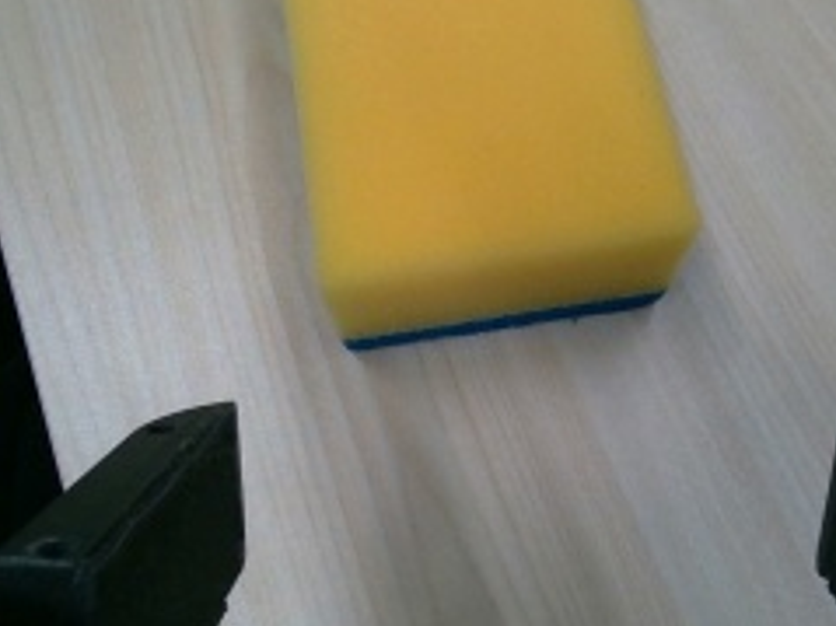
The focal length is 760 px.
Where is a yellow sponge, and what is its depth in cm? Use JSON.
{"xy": [498, 176], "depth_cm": 13.8}
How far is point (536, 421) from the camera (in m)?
0.160
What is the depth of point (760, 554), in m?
0.151
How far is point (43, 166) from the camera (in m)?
0.178
